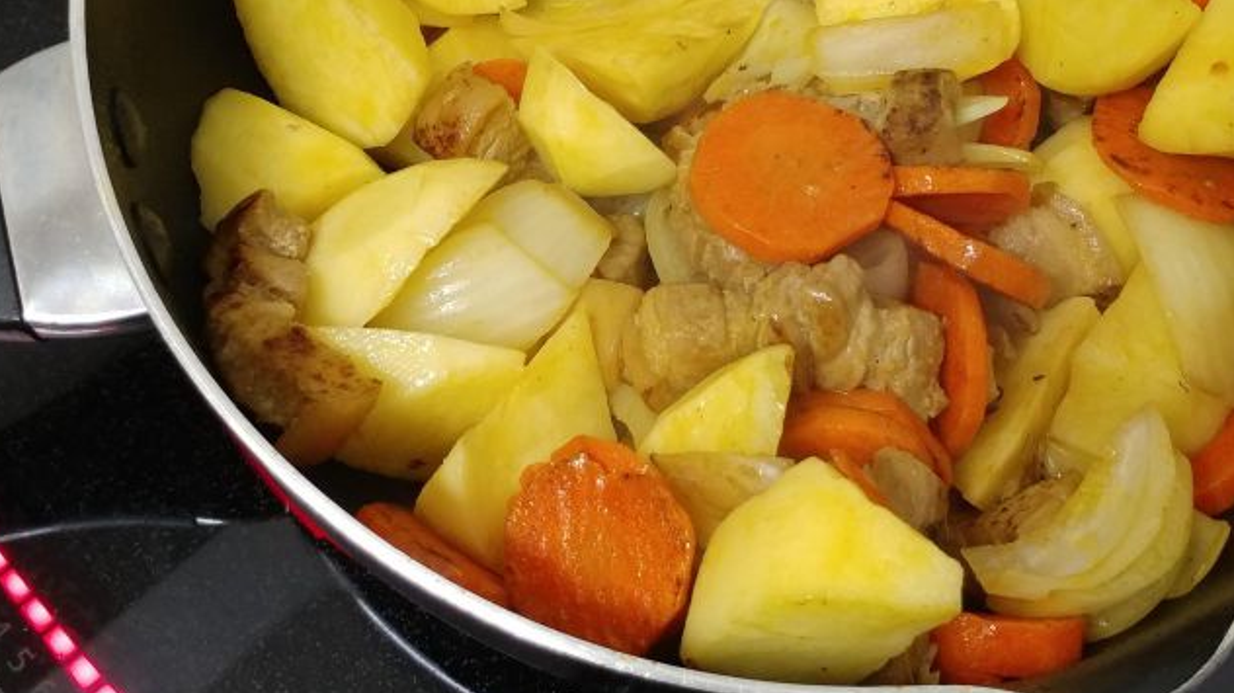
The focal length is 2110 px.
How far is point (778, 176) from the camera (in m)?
0.434
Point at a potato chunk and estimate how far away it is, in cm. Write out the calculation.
Location: (815, 584)
Opposite edges: (688, 611), (957, 563)
Size in pixels = √((957 − 688)² + (611 − 563)²) = 273 px
Real size ≈ 4.7 cm
Distance = focal length × real size ÷ size in pixels = 2110 × 4.7 ÷ 273 = 36.3 cm
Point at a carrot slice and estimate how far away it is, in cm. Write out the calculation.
Location: (600, 547)
Opposite edges: (553, 455), (651, 649)
Size in pixels = √((651 − 553)² + (649 − 455)²) = 217 px
Real size ≈ 4.0 cm
Distance = focal length × real size ÷ size in pixels = 2110 × 4.0 ÷ 217 = 38.9 cm
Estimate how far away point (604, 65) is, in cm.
44.7
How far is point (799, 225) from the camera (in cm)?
43.1
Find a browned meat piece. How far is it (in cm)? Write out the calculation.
Location: (793, 319)
Opposite edges: (629, 326), (938, 338)
Size in pixels = √((938 − 629)² + (338 − 326)²) = 309 px
Real size ≈ 6.1 cm
Distance = focal length × real size ÷ size in pixels = 2110 × 6.1 ÷ 309 = 41.7 cm
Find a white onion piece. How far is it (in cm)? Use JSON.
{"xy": [1211, 303], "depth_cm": 41.4}
